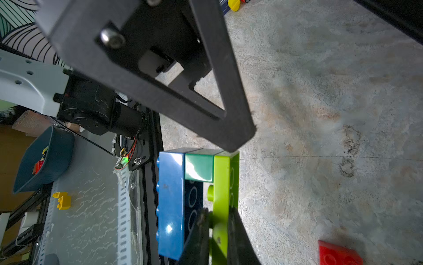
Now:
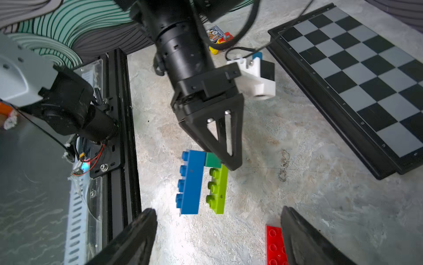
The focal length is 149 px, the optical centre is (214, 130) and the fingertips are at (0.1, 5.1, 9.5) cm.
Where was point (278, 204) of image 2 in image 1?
[340, 212]
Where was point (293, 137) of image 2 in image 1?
[366, 103]
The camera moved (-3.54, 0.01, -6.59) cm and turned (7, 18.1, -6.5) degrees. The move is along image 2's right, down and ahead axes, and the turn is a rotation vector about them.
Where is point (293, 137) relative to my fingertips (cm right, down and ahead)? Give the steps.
Match in image 1: (366, 103)
Lens distortion: small
Without the rotation = (366, 103) rotated by (-7, -18.1, 6.5) degrees = (291, 137)
Shift in x = 291 − 293 = -2 px, too small to triangulate
Estimated depth ≈ 28.0 cm
Right of the camera ≈ 14.7 cm
Down from the camera ≈ 1.1 cm
From the fingertips = (right, down, depth) − fingertips = (14.7, 1.1, 28.0) − (0.1, 5.1, 9.5) = (14.6, -4.0, 18.5) cm
Would closing now pinch that exact spot? no
